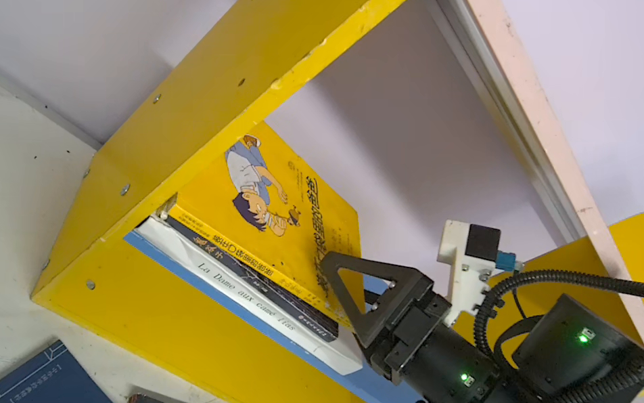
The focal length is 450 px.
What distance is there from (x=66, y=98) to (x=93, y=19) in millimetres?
102

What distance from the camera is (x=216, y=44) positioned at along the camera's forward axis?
406 mm

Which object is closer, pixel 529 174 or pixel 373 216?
pixel 529 174

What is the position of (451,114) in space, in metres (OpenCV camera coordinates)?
(0.155, -0.096, 0.607)

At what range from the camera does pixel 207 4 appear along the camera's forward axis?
48.3 cm

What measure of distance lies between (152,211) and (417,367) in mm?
230

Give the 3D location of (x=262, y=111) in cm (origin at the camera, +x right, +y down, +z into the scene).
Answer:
(-3.7, -4.8, 27.4)

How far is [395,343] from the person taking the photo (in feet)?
1.15

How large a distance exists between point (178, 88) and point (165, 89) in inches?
1.82

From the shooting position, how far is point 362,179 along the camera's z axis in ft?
2.20

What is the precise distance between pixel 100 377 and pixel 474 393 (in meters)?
0.33

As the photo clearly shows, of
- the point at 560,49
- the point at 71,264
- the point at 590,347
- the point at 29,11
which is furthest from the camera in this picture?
the point at 560,49

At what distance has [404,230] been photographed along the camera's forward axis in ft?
2.48

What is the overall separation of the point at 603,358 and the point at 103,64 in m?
0.53

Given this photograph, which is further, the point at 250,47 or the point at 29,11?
the point at 29,11

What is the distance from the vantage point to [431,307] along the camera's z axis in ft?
1.15

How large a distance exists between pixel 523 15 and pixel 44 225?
536 mm

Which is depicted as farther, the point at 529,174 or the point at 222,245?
the point at 529,174

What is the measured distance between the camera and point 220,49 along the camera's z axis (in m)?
0.39

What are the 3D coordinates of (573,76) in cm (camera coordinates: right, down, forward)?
(28.8, -13.1, 59.4)

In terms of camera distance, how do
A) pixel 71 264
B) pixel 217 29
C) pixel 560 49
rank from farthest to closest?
1. pixel 560 49
2. pixel 217 29
3. pixel 71 264

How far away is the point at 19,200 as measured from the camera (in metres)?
0.42

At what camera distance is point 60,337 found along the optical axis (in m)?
0.39
